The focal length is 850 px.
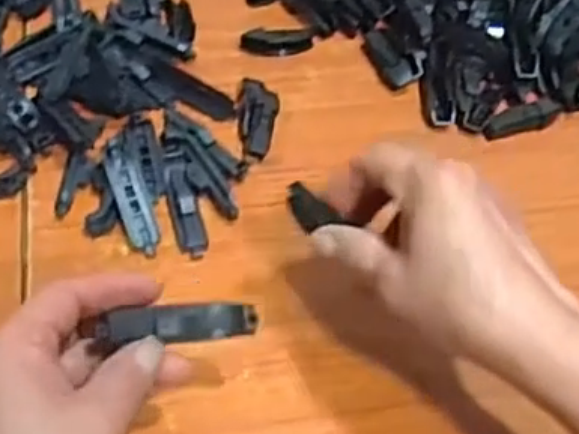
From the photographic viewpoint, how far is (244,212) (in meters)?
0.514

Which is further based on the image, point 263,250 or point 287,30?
point 287,30

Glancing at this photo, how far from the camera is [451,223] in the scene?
356mm

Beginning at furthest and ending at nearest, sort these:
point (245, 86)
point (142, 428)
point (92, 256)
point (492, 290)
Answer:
point (245, 86)
point (92, 256)
point (142, 428)
point (492, 290)

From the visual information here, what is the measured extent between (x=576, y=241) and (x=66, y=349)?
1.037 feet

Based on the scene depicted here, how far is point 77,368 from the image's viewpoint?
1.258 ft

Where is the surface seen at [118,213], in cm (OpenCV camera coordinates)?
(-10.0, -0.2, 49.1)

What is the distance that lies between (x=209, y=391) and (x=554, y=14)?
0.359 meters

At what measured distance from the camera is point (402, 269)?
368 mm

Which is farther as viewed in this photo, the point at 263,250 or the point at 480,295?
the point at 263,250

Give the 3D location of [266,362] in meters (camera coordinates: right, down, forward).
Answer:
(-0.012, 0.077, 0.454)

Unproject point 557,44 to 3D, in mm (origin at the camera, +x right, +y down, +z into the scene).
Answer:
(184, -120, 594)

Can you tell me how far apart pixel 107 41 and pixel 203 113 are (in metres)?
0.088

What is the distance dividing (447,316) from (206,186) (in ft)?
0.678

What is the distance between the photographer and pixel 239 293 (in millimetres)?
478

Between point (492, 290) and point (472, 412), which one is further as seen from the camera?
point (472, 412)

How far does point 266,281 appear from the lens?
0.482 m

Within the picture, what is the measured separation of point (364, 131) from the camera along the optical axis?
0.566 m

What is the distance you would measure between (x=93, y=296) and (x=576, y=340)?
200 mm

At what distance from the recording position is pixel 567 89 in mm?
583

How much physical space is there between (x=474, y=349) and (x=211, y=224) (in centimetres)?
20.8

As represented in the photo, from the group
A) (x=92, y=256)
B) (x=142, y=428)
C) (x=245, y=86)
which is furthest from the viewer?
(x=245, y=86)

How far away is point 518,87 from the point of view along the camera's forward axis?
58.0 centimetres
